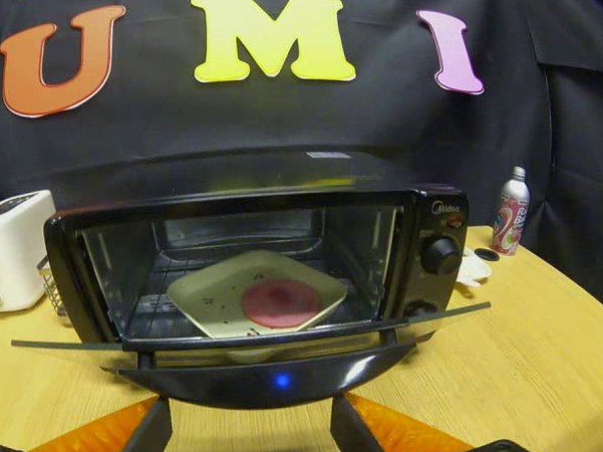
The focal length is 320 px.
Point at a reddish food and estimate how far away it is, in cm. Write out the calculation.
Location: (279, 301)
Opposite edges: (242, 303), (321, 303)
Span in pixels = 321 − 242 = 79 px
Physical span ≈ 7.0 cm
Depth = focal length × physical span ÷ span in pixels = 320 × 7.0 ÷ 79 = 28.4 cm
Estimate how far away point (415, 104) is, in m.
0.554
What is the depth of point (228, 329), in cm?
25.4
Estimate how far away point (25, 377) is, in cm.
26.2
